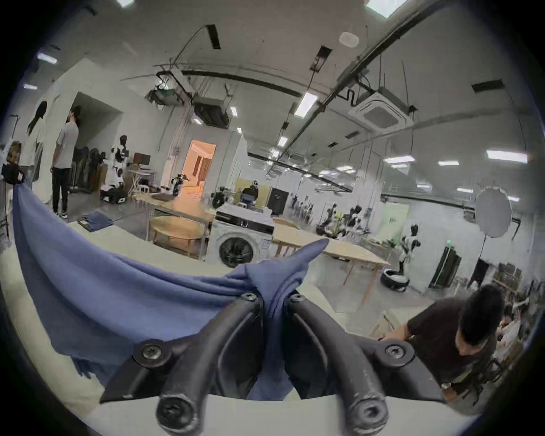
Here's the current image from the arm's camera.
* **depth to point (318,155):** 8.10 m
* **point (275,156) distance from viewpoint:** 8.19 m
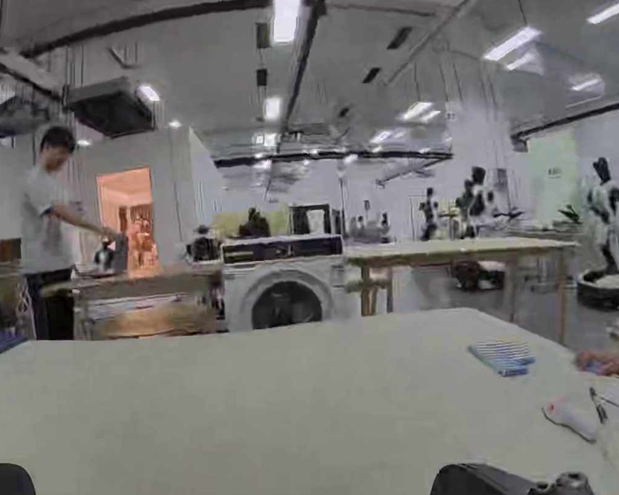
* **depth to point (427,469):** 0.39 m
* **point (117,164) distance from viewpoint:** 5.88 m
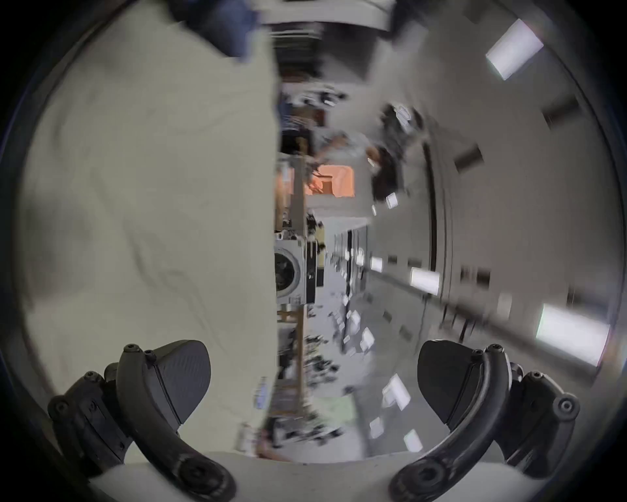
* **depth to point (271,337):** 1.16 m
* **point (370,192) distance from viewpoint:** 6.45 m
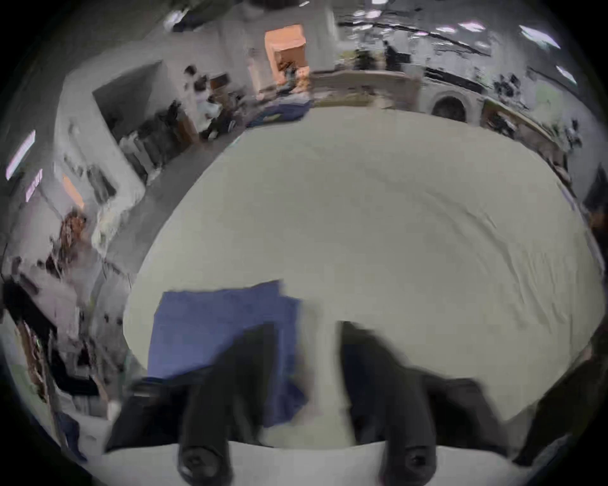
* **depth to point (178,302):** 0.23 m
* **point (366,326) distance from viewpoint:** 0.19 m
